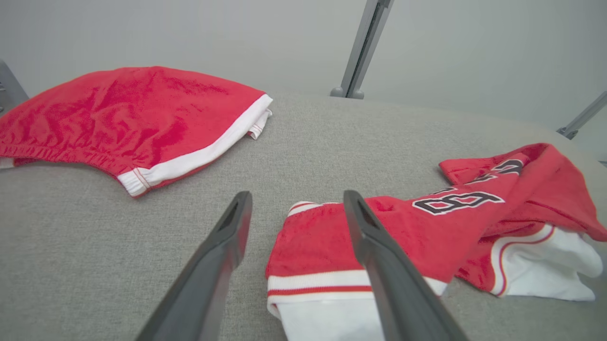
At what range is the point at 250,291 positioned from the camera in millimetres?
177

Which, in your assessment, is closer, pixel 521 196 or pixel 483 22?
pixel 521 196

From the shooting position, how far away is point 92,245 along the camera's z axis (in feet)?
0.59

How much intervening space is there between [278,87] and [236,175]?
1.759 feet

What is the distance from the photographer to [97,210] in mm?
200

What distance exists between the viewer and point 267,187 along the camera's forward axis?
0.24m

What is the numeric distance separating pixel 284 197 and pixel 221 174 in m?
0.07

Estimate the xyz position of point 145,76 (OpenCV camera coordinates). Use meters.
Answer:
(-0.208, -0.140, 0.298)

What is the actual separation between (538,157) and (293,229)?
0.913 ft

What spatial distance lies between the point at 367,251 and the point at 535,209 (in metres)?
0.22

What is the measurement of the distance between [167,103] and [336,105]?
25.9 centimetres

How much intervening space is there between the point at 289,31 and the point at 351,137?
1.430ft

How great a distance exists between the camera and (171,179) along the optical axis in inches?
8.45

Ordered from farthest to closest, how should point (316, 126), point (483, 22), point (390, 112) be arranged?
1. point (483, 22)
2. point (390, 112)
3. point (316, 126)

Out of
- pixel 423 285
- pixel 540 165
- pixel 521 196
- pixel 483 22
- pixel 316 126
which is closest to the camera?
pixel 423 285

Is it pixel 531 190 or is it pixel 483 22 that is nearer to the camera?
pixel 531 190

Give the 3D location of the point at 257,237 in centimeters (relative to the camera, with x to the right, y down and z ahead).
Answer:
(-4.1, 4.9, 20.4)

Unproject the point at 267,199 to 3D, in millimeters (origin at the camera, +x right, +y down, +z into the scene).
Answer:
(-36, 17, 232)

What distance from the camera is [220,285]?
2.73 inches

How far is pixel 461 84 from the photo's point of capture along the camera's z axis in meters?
0.75

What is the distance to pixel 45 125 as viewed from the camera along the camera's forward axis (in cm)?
23.2

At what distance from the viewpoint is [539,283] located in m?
0.22

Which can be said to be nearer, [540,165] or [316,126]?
[540,165]
